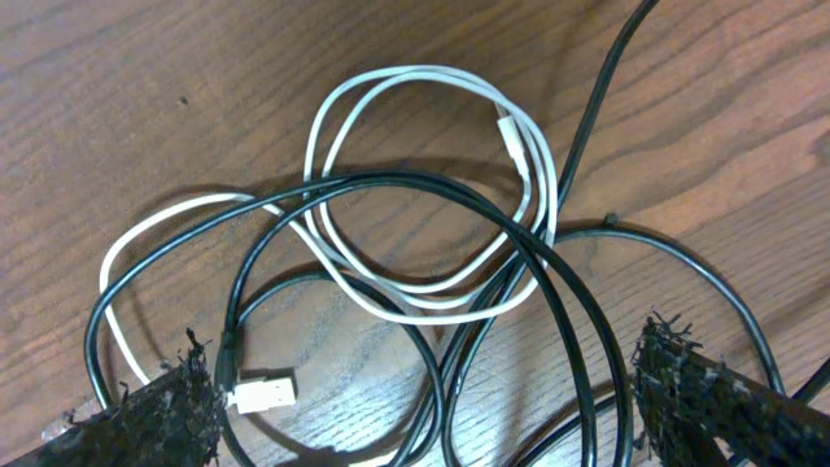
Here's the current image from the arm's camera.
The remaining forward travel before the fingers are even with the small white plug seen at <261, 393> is 7.2 centimeters.
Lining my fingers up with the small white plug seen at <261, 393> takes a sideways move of 6.9 centimeters left.
